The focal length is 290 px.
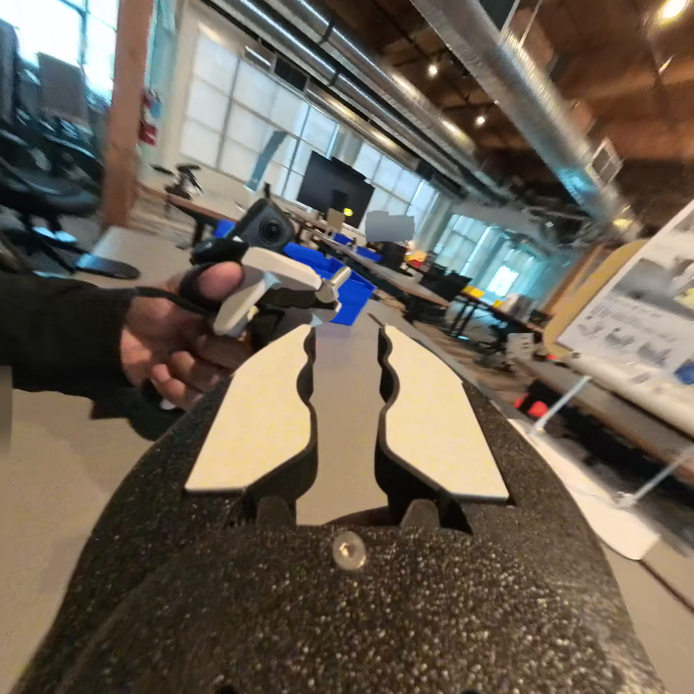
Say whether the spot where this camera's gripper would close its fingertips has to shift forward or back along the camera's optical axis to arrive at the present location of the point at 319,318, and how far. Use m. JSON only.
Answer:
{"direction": "forward", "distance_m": 0.054}

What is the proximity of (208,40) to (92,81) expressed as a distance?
2.067m

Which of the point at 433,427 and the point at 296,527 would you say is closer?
the point at 296,527

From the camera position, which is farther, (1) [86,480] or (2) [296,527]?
(1) [86,480]

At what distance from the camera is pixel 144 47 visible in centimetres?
197.4

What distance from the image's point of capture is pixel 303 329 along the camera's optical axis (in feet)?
0.384

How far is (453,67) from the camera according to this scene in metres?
3.771

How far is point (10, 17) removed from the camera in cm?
347.7

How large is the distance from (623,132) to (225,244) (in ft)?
18.874

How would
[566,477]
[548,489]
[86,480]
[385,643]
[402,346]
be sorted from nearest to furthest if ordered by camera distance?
[385,643], [548,489], [402,346], [86,480], [566,477]

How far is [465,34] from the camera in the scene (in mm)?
2286

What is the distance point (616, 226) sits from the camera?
15.634 feet

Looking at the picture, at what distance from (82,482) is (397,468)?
0.698ft

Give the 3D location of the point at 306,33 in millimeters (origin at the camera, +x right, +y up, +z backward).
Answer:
(-512, 3981, -3697)

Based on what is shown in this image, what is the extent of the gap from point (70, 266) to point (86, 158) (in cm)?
77.0

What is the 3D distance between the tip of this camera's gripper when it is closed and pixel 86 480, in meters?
0.189

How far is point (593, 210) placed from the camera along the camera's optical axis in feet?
14.714

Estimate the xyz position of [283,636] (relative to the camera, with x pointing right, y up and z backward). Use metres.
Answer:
(-0.009, -0.040, -0.040)

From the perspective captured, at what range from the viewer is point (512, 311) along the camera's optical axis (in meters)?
3.982

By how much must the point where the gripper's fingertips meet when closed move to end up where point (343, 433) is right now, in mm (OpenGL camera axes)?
(-4, -106, -178)

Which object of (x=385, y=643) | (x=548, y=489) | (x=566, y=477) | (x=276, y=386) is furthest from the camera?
(x=566, y=477)

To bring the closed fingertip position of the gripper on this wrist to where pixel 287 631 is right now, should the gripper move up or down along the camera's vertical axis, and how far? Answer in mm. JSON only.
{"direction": "down", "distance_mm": 50}

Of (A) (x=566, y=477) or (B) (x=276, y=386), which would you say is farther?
(A) (x=566, y=477)

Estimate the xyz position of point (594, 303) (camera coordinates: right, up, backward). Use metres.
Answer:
(0.418, 0.074, -0.493)

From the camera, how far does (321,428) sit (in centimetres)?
31.2

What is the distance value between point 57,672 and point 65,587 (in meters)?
0.154

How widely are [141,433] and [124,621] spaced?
0.728ft
